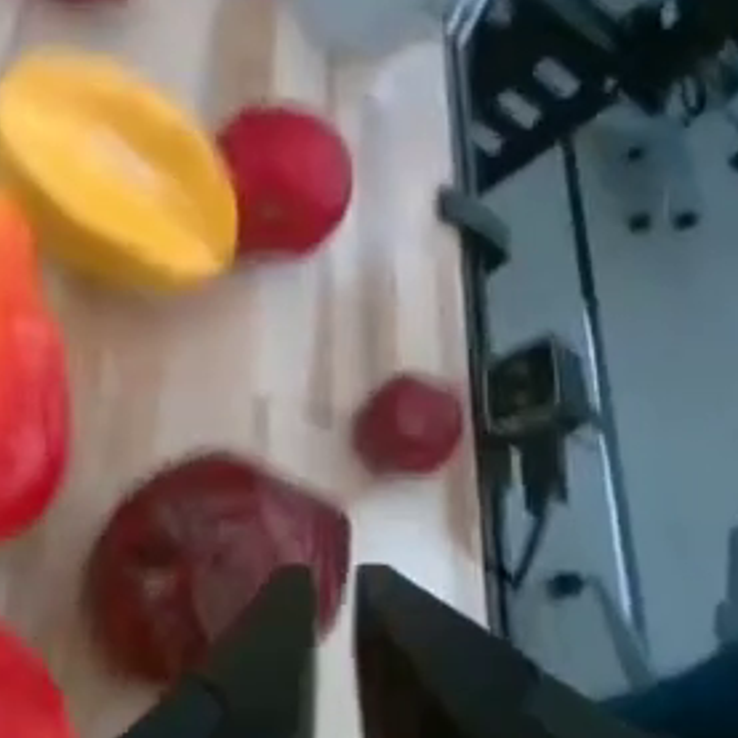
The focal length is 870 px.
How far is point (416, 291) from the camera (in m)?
0.474
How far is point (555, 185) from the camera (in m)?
2.493
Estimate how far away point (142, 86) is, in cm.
31.0
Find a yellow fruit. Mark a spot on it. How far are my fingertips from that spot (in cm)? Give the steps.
Where the fingertips would meet: pixel (341, 604), depth ≈ 11.0 cm
Yellow fruit: pixel (105, 155), depth ≈ 30.2 cm
Ahead = object depth − fingertip depth = 30.2 − 11.0 = 19.2 cm
Right of the fingertips ≈ -6.5 cm
Down from the fingertips ≈ -12.3 cm
Total distance = √(ahead² + right² + down²) = √(19.2² + (-6.5)² + (-12.3)²) = 23.7 cm
